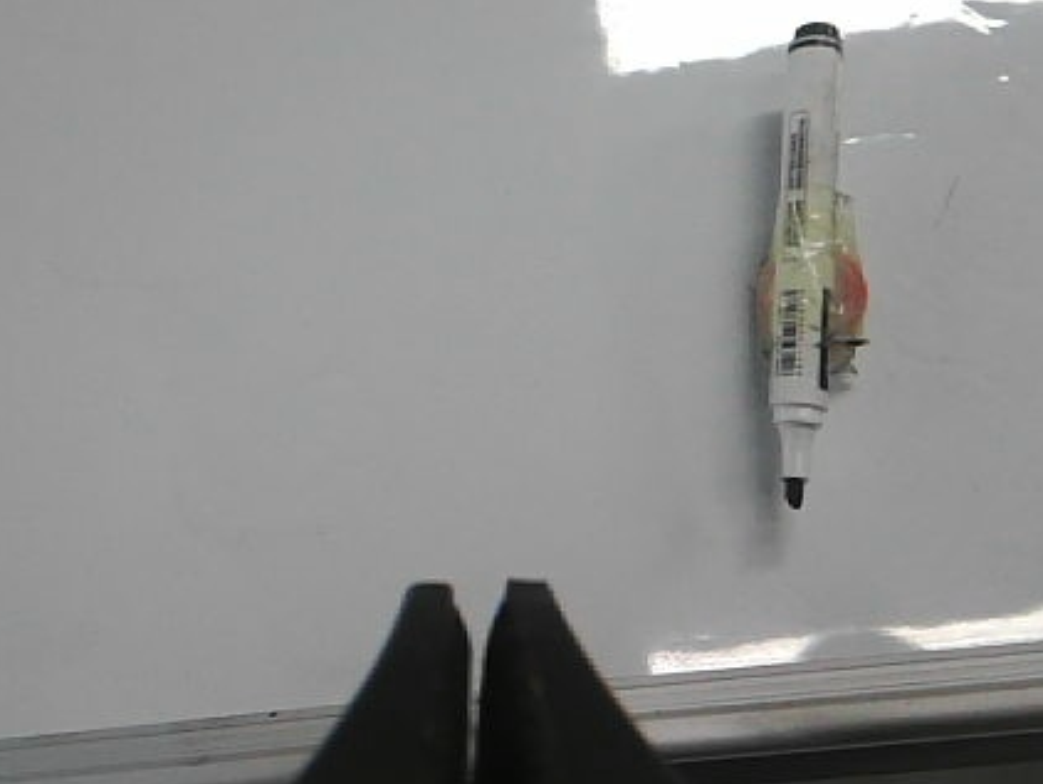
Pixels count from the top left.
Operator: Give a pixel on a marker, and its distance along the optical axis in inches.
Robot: <814, 300>, 12.8 inches
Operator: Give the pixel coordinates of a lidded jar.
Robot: No lidded jar in view, so I can't say.
